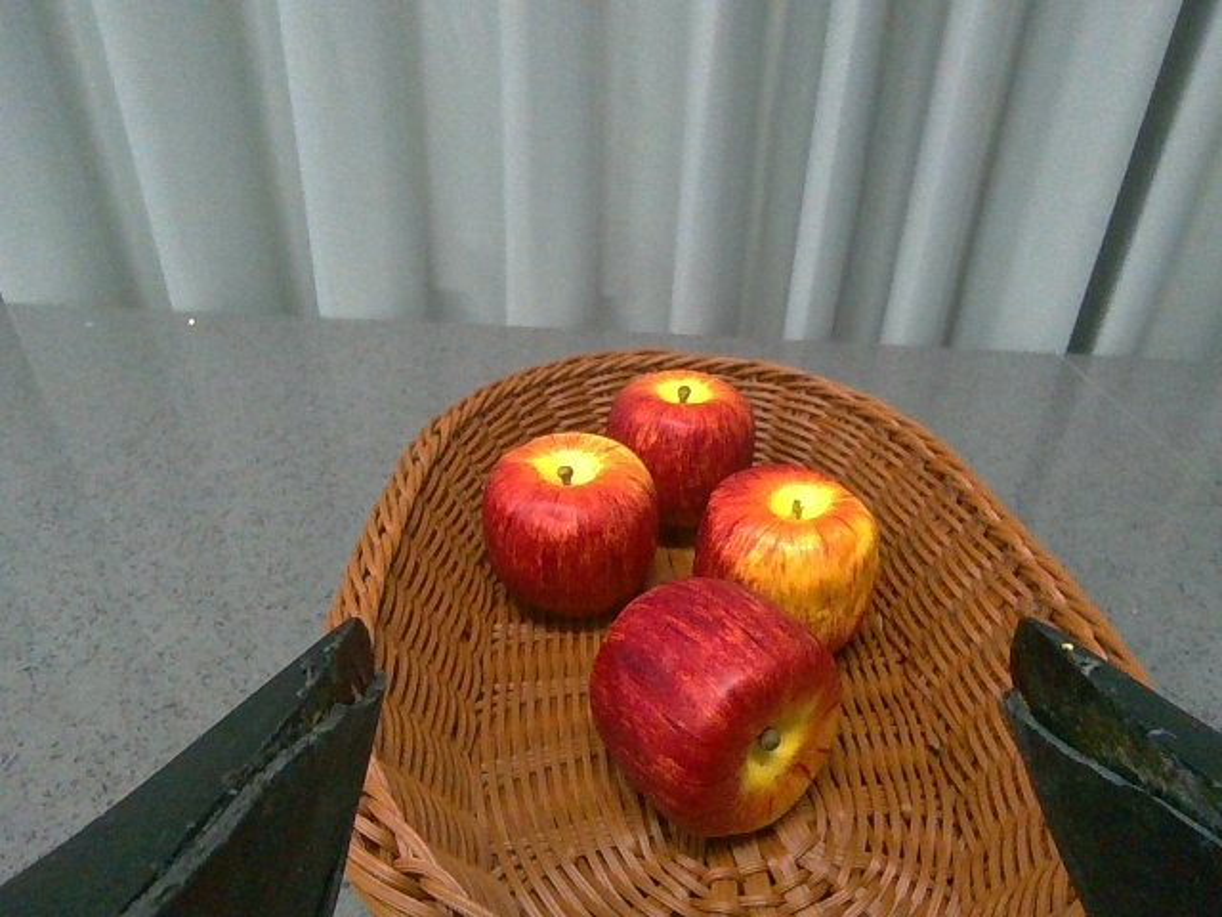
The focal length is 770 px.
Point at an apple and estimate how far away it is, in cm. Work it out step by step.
Pixel: (787, 533)
Edges: (713, 497), (870, 587)
Span in the image = sqrt((870 - 713)^2 + (587 - 497)^2) = 181 px
Real span ≈ 6.3 cm
Depth = focal length * real span / span in the image = 770 * 6.3 / 181 = 26.8 cm
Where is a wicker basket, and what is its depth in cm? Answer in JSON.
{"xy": [499, 810], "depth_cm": 23.4}
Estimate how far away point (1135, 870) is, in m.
0.079
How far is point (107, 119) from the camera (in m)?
0.619
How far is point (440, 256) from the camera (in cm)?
68.1
